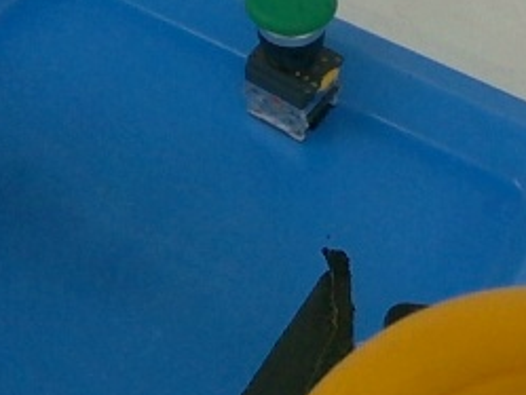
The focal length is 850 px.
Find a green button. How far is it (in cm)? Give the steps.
Location: (292, 3)
Edge pixels: (246, 2), (336, 2)
Apparent size = 336 - 246 = 90 px
Physical size ~ 3.7 cm
Depth = focal length * physical size / apparent size = 850 * 3.7 / 90 = 34.9 cm
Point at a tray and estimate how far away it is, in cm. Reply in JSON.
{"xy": [7, 383], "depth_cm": 31.0}
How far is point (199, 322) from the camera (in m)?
0.333
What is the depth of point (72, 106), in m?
0.396
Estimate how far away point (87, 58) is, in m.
0.416
